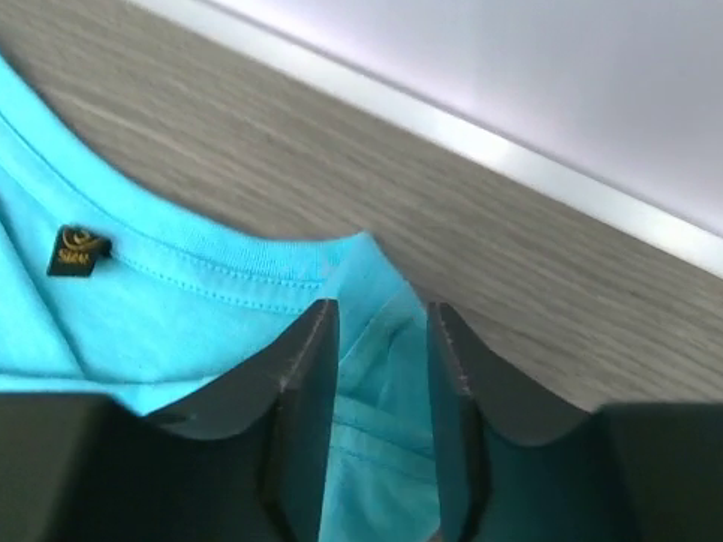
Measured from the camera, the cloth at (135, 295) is 18 cm away.
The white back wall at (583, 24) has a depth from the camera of 14 cm.
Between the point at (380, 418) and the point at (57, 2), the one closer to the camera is the point at (380, 418).
